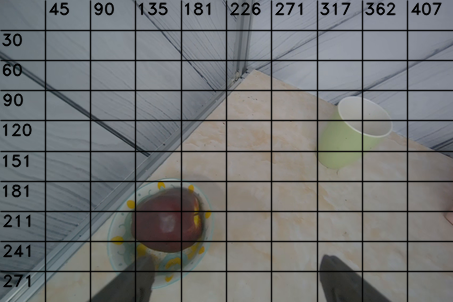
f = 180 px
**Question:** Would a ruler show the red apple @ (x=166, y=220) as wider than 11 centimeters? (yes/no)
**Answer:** No

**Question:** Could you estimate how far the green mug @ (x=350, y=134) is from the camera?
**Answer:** About 25.1 centimeters.

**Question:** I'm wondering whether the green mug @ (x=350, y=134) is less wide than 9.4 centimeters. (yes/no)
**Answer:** Yes

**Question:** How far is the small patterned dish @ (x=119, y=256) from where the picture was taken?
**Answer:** Approximately 19.7 centimeters.

